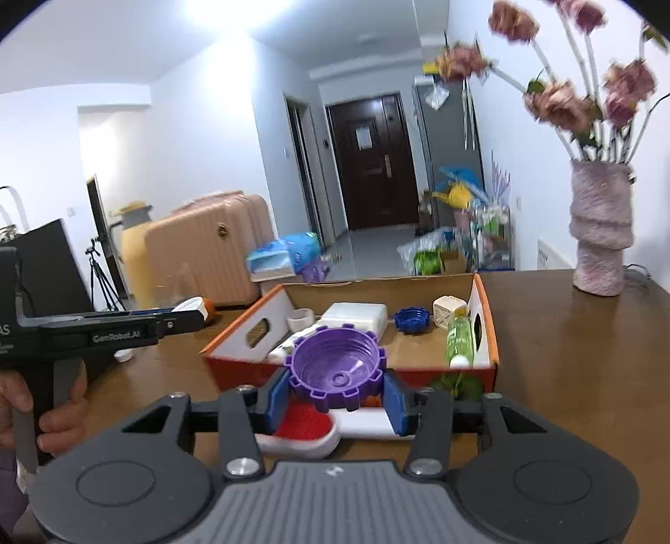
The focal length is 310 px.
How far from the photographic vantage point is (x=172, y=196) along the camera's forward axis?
115.50 inches

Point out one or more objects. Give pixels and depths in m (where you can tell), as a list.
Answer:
- counter (565, 356): 0.308 m
- small cream cube (449, 309): 0.402 m
- green bottle (459, 339): 0.346 m
- white block (355, 316)

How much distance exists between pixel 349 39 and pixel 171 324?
158.97 inches

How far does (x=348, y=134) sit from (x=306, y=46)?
64.02 inches

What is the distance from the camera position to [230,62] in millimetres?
2189

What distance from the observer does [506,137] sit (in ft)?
4.93

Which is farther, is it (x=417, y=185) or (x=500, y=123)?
(x=417, y=185)

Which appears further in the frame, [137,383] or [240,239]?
[240,239]

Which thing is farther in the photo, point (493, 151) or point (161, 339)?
point (493, 151)

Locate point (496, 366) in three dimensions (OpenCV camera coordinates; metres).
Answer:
(0.136, 0.055, 0.237)

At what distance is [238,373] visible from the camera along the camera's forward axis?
13.07 inches

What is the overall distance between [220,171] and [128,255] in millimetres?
2385

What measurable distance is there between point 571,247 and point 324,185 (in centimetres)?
367.0

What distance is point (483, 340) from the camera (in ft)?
0.99

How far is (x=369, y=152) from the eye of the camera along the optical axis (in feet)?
14.01

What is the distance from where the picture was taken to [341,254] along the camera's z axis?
384.8 centimetres

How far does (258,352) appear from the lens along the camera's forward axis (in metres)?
0.43

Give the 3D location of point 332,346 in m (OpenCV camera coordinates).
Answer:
(-0.003, 0.022, 0.156)
